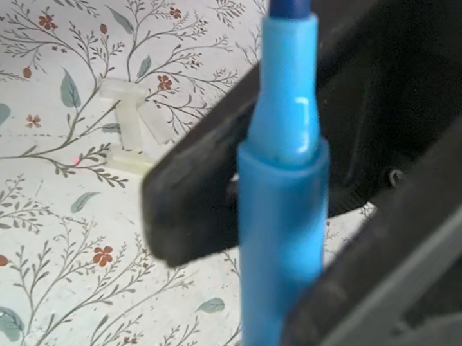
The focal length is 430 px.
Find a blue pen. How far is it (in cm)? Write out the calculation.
Pixel: (282, 215)
Endpoints: (239, 239), (324, 239)
Size in pixels = 324 - 239 = 85 px
Actual size ≈ 1.4 cm
Distance = focal length * actual size / size in pixels = 430 * 1.4 / 85 = 7.1 cm
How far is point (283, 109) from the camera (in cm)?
6.5
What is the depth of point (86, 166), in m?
0.310
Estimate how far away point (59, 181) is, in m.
0.292
